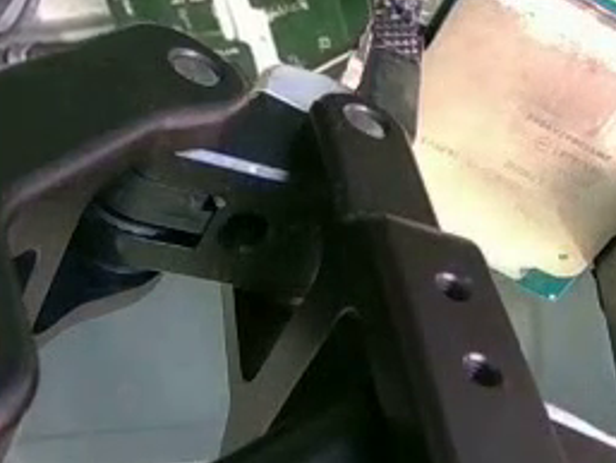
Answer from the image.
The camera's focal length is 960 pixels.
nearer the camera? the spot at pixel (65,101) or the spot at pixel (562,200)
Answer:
Between the spot at pixel (65,101) and the spot at pixel (562,200), the one more in the foreground is the spot at pixel (65,101).
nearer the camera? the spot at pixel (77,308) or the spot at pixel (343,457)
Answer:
Between the spot at pixel (77,308) and the spot at pixel (343,457), the one more in the foreground is the spot at pixel (343,457).
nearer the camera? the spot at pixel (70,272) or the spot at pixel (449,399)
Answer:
Between the spot at pixel (70,272) and the spot at pixel (449,399), the one more in the foreground is the spot at pixel (449,399).
